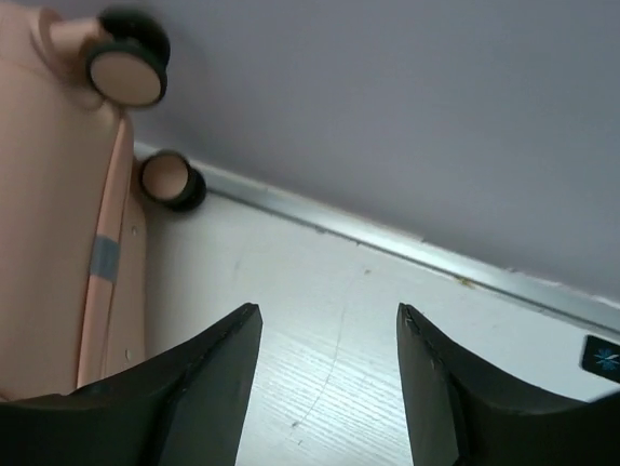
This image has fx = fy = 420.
On the horizontal axis of the image, the gripper is positioned relative to the luggage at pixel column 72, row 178 on the right.
Increasing the gripper's distance from the wheel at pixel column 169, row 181 requires a lateral move to the right.
In terms of distance from the viewer, the wheel is, compared with the luggage, farther.
